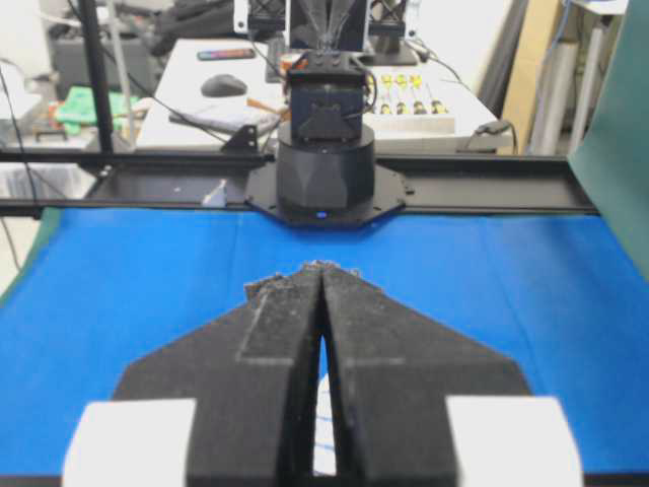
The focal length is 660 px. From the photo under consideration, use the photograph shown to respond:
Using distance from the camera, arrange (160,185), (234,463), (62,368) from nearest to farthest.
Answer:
(234,463), (62,368), (160,185)

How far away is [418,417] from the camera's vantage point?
7.8 centimetres

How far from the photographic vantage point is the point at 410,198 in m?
0.81

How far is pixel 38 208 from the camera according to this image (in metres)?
0.79

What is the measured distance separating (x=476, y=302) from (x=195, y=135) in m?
0.60

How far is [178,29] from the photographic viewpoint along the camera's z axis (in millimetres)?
1701

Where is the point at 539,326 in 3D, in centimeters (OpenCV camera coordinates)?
(19.8, 6.6, 59.5)

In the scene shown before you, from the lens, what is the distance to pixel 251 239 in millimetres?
722

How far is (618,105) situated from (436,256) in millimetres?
281

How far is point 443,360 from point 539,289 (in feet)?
1.92

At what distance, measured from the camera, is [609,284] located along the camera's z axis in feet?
2.14

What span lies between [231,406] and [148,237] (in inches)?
26.33

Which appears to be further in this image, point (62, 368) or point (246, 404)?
point (62, 368)

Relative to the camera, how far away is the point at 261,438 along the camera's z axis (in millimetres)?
78

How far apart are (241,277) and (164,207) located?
18.4 cm

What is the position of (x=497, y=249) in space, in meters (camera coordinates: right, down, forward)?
(0.190, -0.004, 0.708)

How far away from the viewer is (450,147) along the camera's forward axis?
1067 millimetres

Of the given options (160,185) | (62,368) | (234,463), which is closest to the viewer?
(234,463)

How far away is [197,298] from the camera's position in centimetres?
61.8

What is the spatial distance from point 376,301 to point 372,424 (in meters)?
0.04

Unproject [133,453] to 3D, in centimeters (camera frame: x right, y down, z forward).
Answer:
(-2.2, 2.3, 7.7)

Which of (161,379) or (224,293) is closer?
(161,379)
